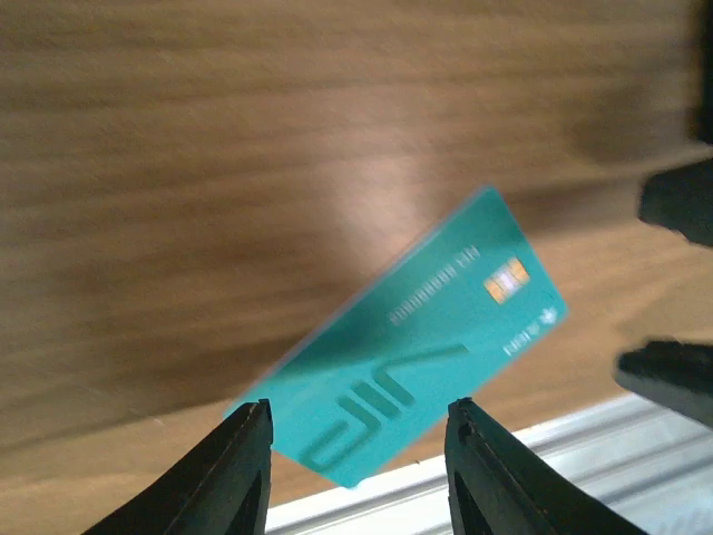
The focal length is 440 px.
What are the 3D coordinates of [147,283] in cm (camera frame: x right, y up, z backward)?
(-4.1, -0.2, -8.7)

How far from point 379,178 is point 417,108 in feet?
0.051

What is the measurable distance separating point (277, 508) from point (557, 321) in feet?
0.329

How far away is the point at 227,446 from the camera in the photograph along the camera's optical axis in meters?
0.072

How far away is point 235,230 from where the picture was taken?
87mm

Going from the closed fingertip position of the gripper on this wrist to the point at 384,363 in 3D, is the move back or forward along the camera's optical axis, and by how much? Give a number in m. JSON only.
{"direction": "forward", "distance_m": 0.020}

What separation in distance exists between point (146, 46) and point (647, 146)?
4.46 inches

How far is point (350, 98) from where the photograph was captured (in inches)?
3.22

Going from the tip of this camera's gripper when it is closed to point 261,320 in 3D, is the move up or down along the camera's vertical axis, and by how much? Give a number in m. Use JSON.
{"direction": "up", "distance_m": 0.023}

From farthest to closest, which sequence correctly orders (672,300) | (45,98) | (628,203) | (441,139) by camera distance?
(672,300), (628,203), (441,139), (45,98)

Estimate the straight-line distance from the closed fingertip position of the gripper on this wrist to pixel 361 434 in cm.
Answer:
3.2

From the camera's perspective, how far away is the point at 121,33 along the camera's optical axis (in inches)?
2.64

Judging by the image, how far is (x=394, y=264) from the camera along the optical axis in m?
0.102

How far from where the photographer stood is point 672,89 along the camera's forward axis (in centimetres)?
10.2

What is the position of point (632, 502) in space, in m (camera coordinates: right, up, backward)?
(0.128, -0.106, -0.199)

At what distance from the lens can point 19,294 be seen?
80 millimetres

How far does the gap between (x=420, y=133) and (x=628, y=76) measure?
51 millimetres

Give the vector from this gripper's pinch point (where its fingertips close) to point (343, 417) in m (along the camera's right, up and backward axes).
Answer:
(-0.004, -0.006, -0.024)

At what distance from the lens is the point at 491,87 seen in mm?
89

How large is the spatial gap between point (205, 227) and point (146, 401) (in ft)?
0.147

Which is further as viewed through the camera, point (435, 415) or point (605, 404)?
point (605, 404)

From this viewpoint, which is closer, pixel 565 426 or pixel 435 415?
pixel 435 415

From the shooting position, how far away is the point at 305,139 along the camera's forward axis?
0.083 m

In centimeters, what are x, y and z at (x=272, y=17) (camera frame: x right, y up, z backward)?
(-1.4, 4.2, -7.2)

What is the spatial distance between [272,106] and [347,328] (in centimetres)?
5.3

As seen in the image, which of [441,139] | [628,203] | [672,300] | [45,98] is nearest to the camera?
[45,98]

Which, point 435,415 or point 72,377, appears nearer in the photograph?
point 72,377
